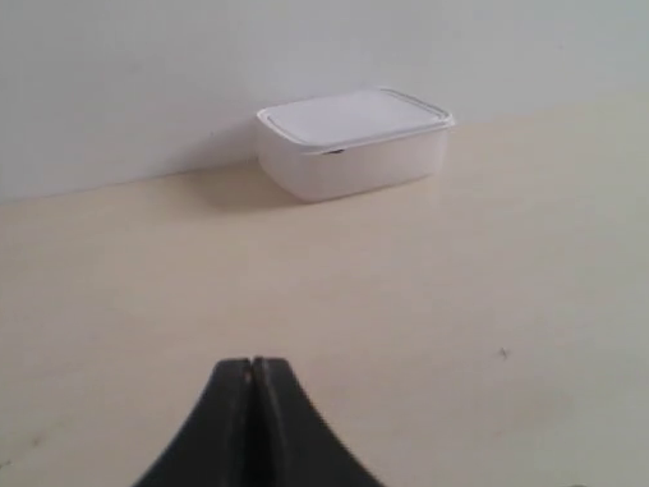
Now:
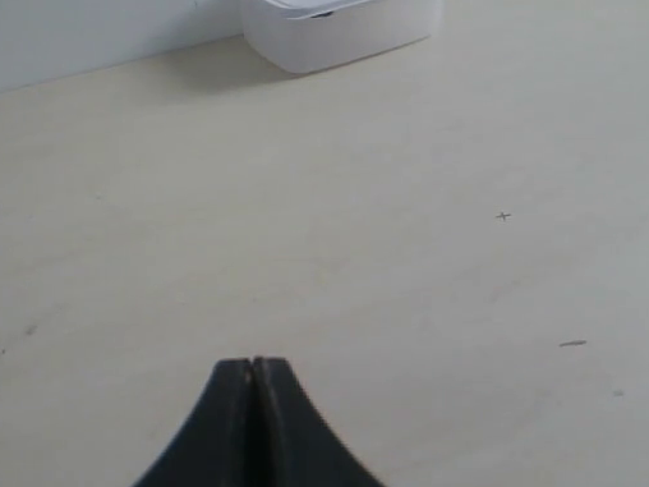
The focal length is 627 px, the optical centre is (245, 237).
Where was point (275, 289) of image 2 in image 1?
hidden
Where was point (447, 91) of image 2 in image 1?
[449, 228]
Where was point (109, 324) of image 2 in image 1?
[114, 440]
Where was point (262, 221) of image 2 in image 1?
[270, 344]
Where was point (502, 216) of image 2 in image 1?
[503, 356]
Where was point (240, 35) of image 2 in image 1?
[255, 161]
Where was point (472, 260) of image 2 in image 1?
[474, 398]
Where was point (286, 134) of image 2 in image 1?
[296, 259]
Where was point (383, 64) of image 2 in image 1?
[389, 198]
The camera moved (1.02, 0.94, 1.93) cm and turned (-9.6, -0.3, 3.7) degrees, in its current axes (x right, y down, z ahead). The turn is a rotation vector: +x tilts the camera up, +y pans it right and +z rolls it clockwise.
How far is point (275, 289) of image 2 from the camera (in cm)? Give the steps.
Match in image 1: hidden, so can't triangulate
Depth ≈ 37.3 cm
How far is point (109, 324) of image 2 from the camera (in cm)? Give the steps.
Match in image 1: (114, 440)
Lens distortion: small
With the camera's turn undone = (114, 440) rotated by (9.6, 0.3, -3.7) degrees = (132, 336)
Disparity in x = 132 − 109 = 23 px
Pixels from centre = 132 − 245 = -113 px
Depth = (focal length × move right − pixels from centre × move ahead) / disparity = (627 × 1.02 − (-113) × 1.93) / 23 = (639.54 − (-218.09)) / 23 = 857.63 / 23 = 37.3 cm
